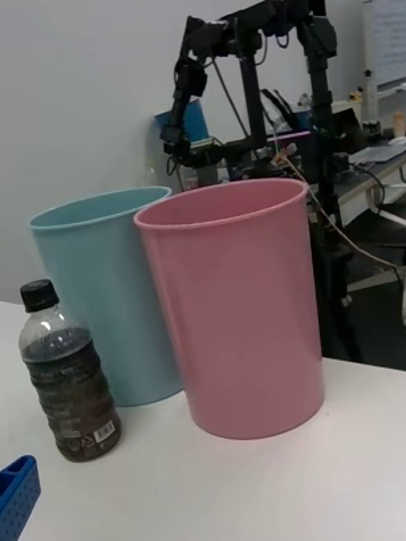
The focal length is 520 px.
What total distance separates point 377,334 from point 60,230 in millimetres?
2044

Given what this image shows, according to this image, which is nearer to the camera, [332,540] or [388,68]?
[332,540]

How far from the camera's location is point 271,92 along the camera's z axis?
2.78 metres

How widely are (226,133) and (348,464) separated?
2.31 metres

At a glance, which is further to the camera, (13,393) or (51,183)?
(51,183)

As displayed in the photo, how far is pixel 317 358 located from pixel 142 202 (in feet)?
0.98

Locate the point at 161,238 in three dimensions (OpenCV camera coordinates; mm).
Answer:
(-35, -26, 449)

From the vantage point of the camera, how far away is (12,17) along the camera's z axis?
1.74 meters

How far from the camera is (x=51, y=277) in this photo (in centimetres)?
57.6

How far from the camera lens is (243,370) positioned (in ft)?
1.54

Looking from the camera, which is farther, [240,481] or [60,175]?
[60,175]

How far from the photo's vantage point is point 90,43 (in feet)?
6.48

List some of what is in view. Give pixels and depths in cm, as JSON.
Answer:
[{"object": "bottle", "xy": [68, 374], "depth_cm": 48.7}]

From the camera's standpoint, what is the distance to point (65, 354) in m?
0.48

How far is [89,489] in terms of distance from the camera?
1.557 feet

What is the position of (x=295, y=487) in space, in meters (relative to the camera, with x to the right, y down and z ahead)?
(0.078, 0.184, 0.424)

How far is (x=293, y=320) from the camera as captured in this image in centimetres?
46.8

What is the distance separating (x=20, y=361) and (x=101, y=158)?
4.537ft
